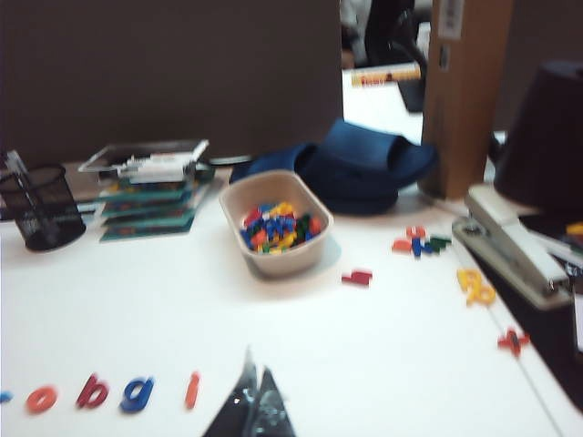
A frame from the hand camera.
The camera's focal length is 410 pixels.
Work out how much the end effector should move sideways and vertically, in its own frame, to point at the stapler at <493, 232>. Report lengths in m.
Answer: Go 0.216 m right and 0.169 m down.
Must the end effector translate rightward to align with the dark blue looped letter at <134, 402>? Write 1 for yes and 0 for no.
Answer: 0
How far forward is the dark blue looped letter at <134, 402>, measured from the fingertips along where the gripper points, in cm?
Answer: 15.3 cm.
